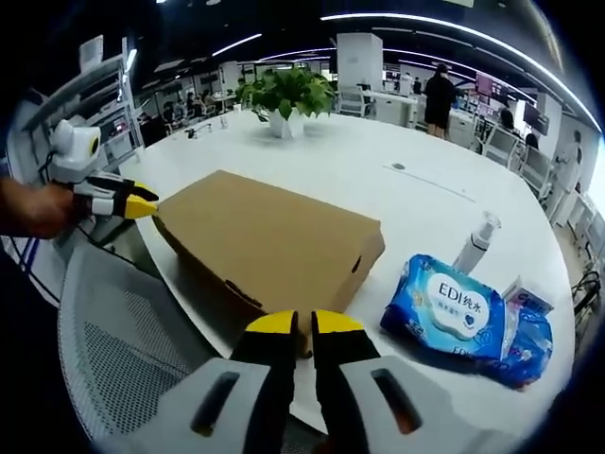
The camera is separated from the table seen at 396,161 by 55.3 cm.
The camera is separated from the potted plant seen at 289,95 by 60.1 cm.
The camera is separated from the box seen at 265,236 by 19.4 cm.
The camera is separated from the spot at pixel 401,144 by 68.3 cm.
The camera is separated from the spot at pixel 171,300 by 24.9 cm.
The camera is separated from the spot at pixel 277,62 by 502.5 cm.
